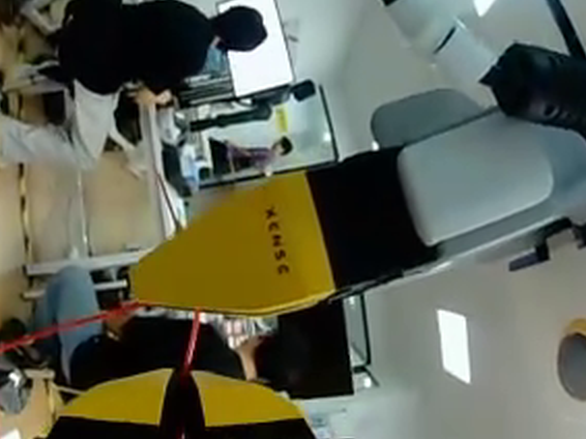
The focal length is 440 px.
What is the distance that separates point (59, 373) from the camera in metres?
1.34

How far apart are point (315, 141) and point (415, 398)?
3440 millimetres

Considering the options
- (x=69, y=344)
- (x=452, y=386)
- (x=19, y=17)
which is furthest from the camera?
(x=452, y=386)

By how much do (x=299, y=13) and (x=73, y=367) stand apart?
383.4 centimetres

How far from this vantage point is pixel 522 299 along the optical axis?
2450 millimetres

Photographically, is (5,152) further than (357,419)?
No

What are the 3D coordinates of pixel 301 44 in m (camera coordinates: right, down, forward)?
(0.158, -1.969, 4.716)

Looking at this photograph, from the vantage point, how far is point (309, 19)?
13.726 ft

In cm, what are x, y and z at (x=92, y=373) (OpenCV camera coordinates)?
(-64.4, 53.6, 129.3)

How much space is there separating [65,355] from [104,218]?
186.6 centimetres

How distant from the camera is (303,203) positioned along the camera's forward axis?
3.60 inches

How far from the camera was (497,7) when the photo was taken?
2026 millimetres

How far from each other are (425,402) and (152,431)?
498.4 cm

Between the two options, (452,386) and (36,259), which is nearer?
(36,259)

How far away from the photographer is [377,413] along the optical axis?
15.285 feet

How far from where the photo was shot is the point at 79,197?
7.768 ft

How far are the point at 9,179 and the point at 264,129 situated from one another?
163.75 inches

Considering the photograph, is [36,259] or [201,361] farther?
[36,259]

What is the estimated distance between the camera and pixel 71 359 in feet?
4.32

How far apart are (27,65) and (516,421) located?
12.608 feet

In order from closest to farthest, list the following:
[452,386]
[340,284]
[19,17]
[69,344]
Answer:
[340,284]
[69,344]
[19,17]
[452,386]

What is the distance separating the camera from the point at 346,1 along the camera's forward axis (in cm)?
395.1

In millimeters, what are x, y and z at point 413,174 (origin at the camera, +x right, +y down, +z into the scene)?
(25, -8, 86)
